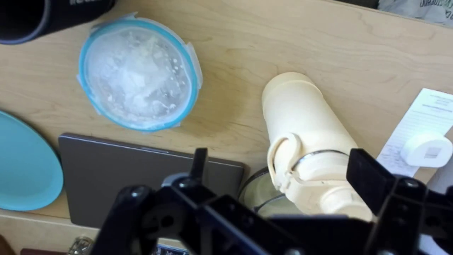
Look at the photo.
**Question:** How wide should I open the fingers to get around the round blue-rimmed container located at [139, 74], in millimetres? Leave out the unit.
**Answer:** 161

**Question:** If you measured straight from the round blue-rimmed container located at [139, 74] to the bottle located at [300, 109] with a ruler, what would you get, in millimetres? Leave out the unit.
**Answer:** 221

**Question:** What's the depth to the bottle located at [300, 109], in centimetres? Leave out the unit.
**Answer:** 31.1

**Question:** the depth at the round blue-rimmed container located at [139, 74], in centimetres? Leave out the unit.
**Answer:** 36.0

